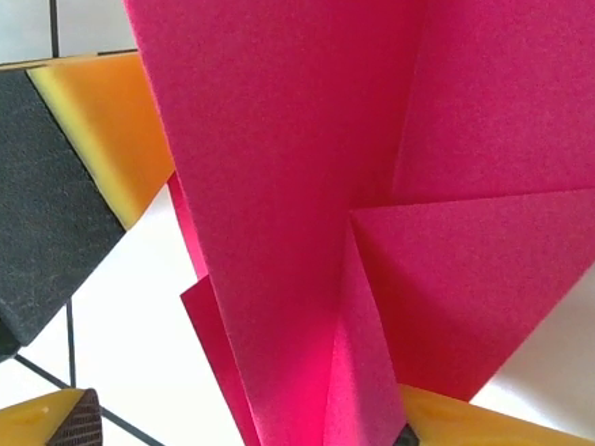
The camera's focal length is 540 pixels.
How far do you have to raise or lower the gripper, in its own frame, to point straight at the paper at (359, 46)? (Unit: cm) Move the gripper 5.8 cm up.
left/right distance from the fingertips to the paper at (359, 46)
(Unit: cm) Estimate: 2.0 cm to the right.
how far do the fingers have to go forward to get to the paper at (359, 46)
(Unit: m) 0.019 m along the approach axis.
